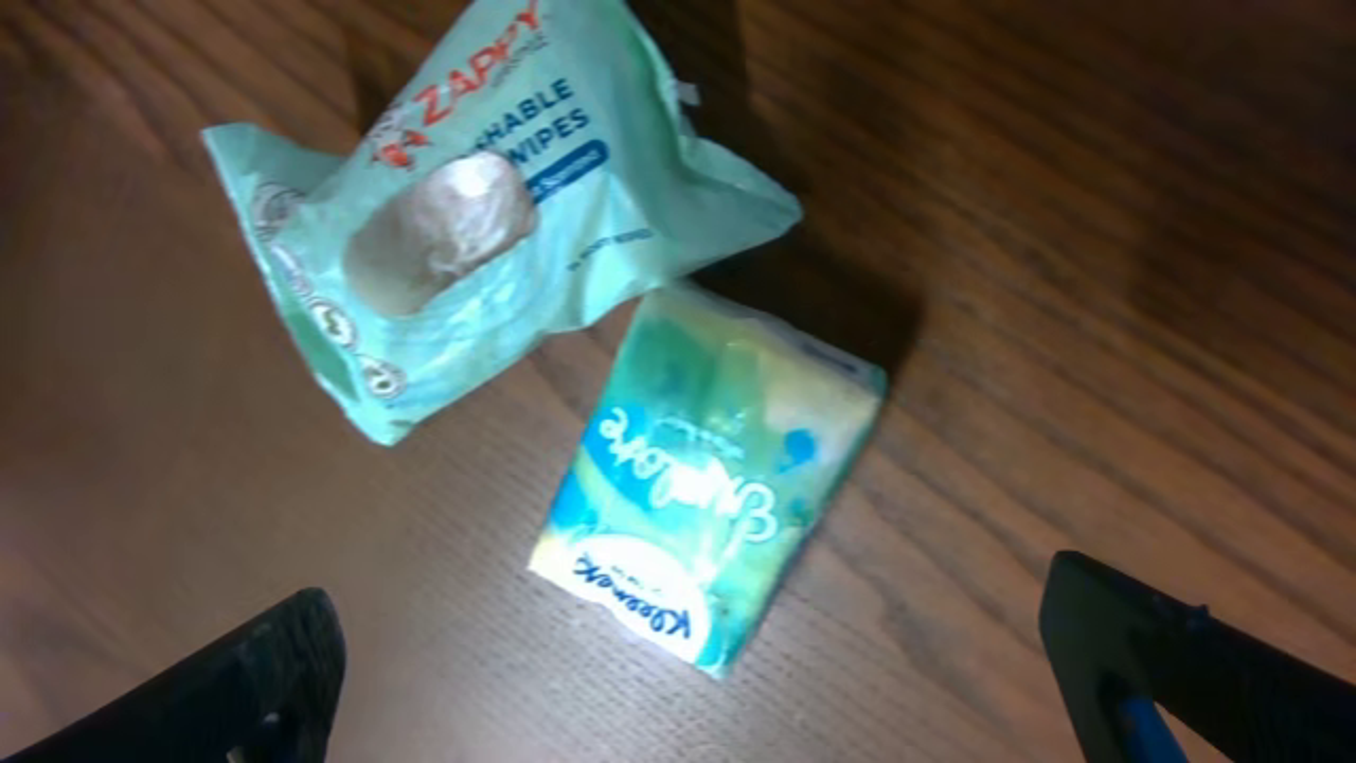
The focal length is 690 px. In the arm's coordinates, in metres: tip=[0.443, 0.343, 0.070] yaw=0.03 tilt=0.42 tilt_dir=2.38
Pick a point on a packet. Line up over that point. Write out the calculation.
Packet: pixel (732, 420)
Spot straight below the gripper: (740, 522)
Gap right in the image: about -0.001 m
Gap up in the image: about 0.021 m
Image right, in the arm's axes = (cos(yaw), sin(yaw)) = (cos(0.03), sin(0.03)) = (1.000, 0.030)
Image up, in the arm's axes = (-sin(yaw), cos(yaw)) = (-0.030, 1.000)
Move = gap right * image right + gap up * image up = -0.001 * (1.000, 0.030) + 0.021 * (-0.030, 1.000) = (-0.002, 0.021) m
Target = tip + move = (0.443, 0.343) + (-0.002, 0.021) = (0.441, 0.364) m
Length of the move = sqrt((-0.002)^2 + 0.021^2) = 0.021 m
Already lined up (within 0.02 m)? 0.021 >= 0.02, so no
